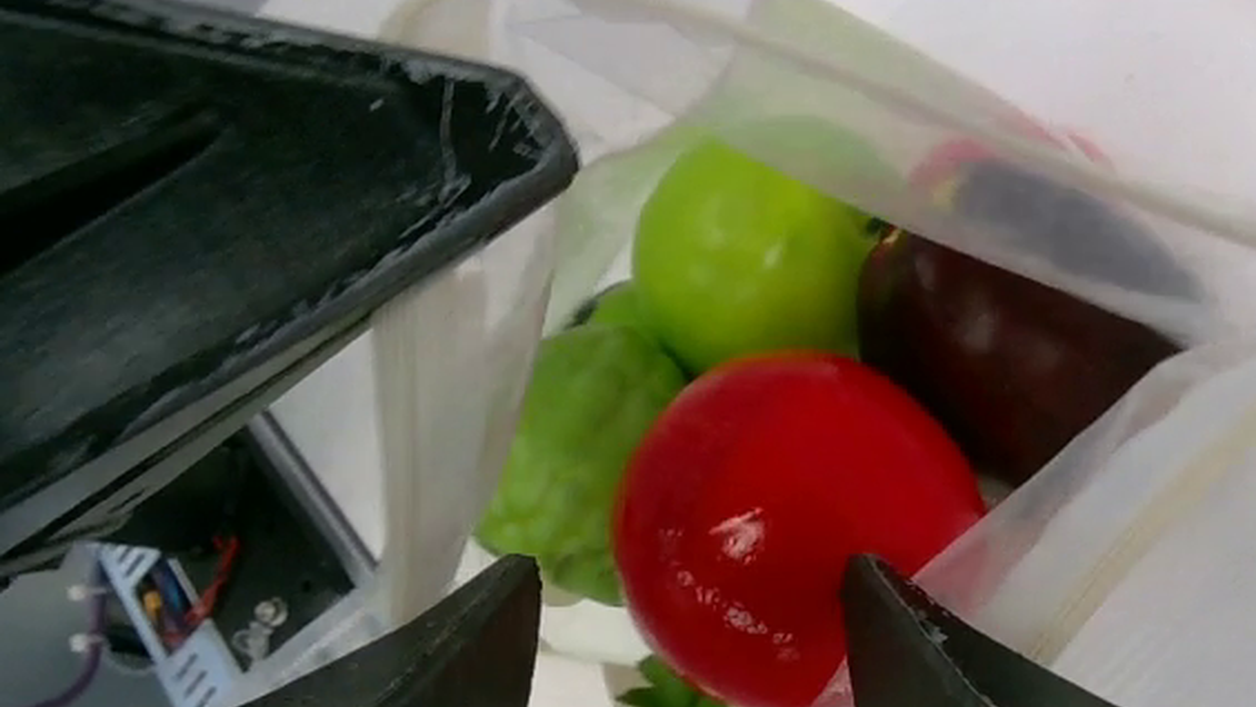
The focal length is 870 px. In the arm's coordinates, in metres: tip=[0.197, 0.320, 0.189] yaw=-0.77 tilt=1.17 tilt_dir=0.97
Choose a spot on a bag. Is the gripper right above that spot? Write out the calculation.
Bag: pixel (1152, 636)
Where the gripper would land: (741, 589)
Offset right in the image ≈ 0.087 m
Offset up in the image ≈ -0.003 m
Image right, in the arm's axes = (cos(yaw), sin(yaw)) = (cos(-0.77), sin(-0.77)) = (0.718, -0.696)
Image up, in the arm's axes = (-sin(yaw), cos(yaw)) = (0.696, 0.718)
Move = offset right · image right + offset up · image up = 0.087 · (0.718, -0.696) + (-0.003) · (0.696, 0.718) = (0.060, -0.063) m
Goal = tip + move = (0.197, 0.320) + (0.060, -0.063) = (0.257, 0.257) m
Length of the move = √(0.060² + (-0.063)²) = 0.087 m
Lined up (within 0.02 m)? 0.087 ≥ 0.02, so no
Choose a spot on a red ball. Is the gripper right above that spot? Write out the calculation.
Red ball: pixel (792, 463)
Where the gripper would land: (741, 589)
Offset right in the image ≈ 0.011 m
Offset up in the image ≈ 0.025 m
Image right, in the arm's axes = (cos(yaw), sin(yaw)) = (cos(-0.77), sin(-0.77)) = (0.718, -0.696)
Image up, in the arm's axes = (-sin(yaw), cos(yaw)) = (0.696, 0.718)
Move = offset right · image right + offset up · image up = 0.011 · (0.718, -0.696) + 0.025 · (0.696, 0.718) = (0.025, 0.010) m
Goal = tip + move = (0.197, 0.320) + (0.025, 0.010) = (0.222, 0.330) m
Length of the move = √(0.025² + 0.010²) = 0.027 m
Lined up (within 0.02 m)? 0.027 ≥ 0.02, so no
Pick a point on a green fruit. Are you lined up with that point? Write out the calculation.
Green fruit: pixel (748, 256)
Where the gripper would land: (741, 589)
Offset right in the image ≈ -0.006 m
Offset up in the image ≈ 0.085 m
Image right, in the arm's axes = (cos(yaw), sin(yaw)) = (cos(-0.77), sin(-0.77)) = (0.718, -0.696)
Image up, in the arm's axes = (-sin(yaw), cos(yaw)) = (0.696, 0.718)
Move = offset right · image right + offset up · image up = -0.006 · (0.718, -0.696) + 0.085 · (0.696, 0.718) = (0.055, 0.065) m
Goal = tip + move = (0.197, 0.320) + (0.055, 0.065) = (0.252, 0.385) m
Length of the move = √(0.055² + 0.065²) = 0.085 m
Lined up (within 0.02 m)? 0.085 ≥ 0.02, so no
